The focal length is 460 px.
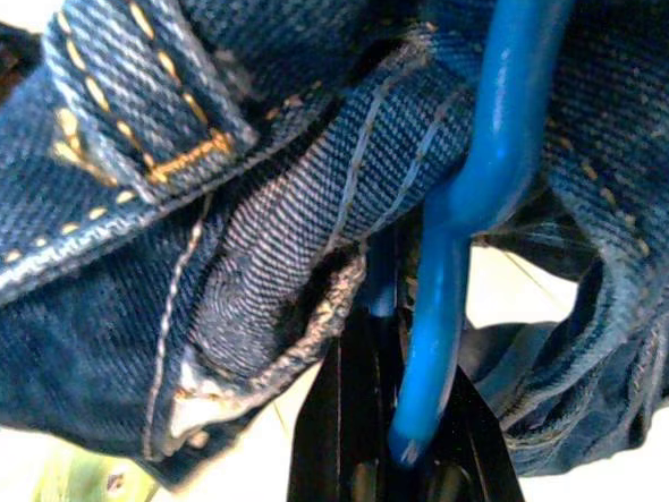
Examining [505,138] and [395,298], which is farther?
[395,298]

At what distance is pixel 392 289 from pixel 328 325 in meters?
0.02

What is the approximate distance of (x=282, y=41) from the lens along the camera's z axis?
59mm

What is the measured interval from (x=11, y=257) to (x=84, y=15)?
1.37 inches

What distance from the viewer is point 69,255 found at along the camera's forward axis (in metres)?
0.07

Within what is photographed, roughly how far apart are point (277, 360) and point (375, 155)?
0.05 m

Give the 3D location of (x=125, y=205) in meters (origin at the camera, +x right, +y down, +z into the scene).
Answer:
(-0.030, -0.007, 0.065)

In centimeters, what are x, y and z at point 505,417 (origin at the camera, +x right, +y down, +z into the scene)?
(3.9, 3.8, 10.6)

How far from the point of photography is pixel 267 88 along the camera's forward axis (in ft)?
0.21

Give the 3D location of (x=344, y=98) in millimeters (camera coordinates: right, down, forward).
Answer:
(1, -20, 61)

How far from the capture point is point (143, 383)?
0.285 ft

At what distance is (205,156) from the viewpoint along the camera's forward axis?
0.205 feet

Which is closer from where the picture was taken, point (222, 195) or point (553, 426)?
point (222, 195)

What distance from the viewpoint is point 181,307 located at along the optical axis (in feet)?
0.26

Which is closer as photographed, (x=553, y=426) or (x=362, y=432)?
(x=362, y=432)

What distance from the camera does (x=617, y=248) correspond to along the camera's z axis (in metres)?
0.06

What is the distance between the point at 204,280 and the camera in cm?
7.5

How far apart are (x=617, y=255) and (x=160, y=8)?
0.220ft

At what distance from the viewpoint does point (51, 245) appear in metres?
0.07

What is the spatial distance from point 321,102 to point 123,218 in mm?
33
